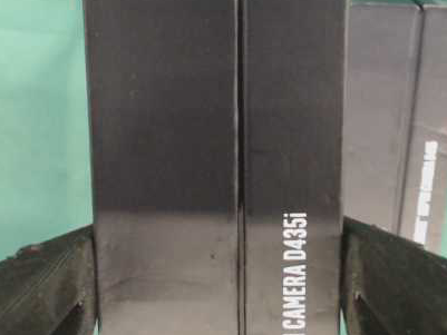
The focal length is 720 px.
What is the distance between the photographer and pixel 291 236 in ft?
0.43

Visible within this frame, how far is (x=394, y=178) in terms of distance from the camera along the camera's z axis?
344mm

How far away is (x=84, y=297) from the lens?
143 millimetres

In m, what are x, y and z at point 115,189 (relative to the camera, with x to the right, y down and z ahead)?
(-0.019, 0.004, 0.129)

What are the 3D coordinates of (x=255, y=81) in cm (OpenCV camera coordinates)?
(0.5, -1.4, 12.3)

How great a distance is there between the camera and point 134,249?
132mm

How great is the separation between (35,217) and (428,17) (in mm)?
291

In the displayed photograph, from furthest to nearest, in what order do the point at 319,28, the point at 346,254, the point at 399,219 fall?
the point at 399,219 > the point at 346,254 > the point at 319,28

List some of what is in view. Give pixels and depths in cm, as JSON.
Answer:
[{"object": "box", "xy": [204, 107], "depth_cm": 12.4}]

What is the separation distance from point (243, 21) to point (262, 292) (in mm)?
49

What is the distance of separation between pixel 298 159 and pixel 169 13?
33 mm

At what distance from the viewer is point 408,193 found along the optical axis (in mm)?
345

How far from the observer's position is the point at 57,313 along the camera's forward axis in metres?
0.13

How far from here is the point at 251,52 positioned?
0.399ft

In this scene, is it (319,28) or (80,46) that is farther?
(80,46)

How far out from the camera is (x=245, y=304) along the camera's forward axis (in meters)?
0.14

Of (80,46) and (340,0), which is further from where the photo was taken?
(80,46)

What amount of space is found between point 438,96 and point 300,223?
0.22 meters
